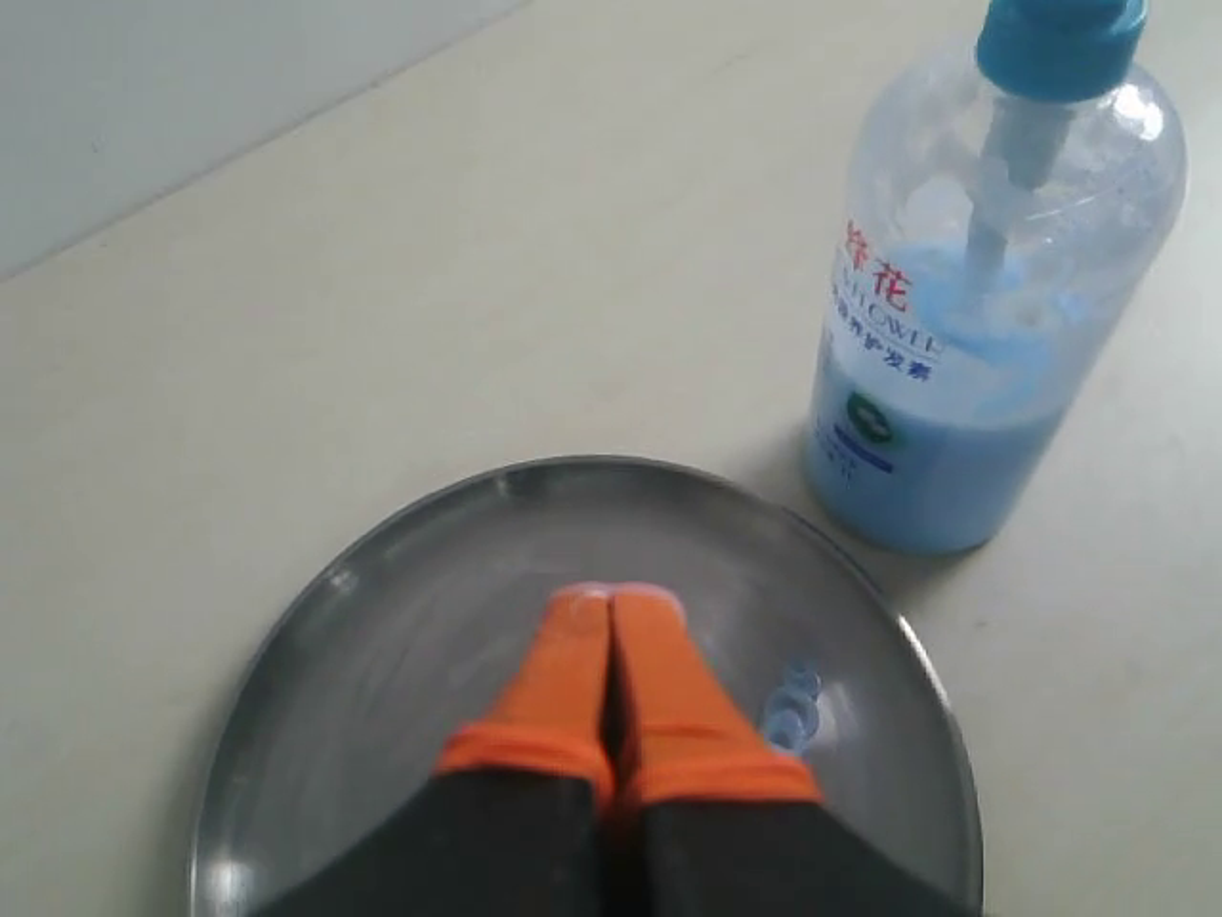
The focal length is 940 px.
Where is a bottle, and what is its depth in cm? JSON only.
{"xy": [1020, 172], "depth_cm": 23.2}
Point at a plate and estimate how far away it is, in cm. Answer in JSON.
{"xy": [405, 639], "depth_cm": 36.0}
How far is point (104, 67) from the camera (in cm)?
46.1
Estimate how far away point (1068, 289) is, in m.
0.24
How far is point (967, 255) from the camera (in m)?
0.25
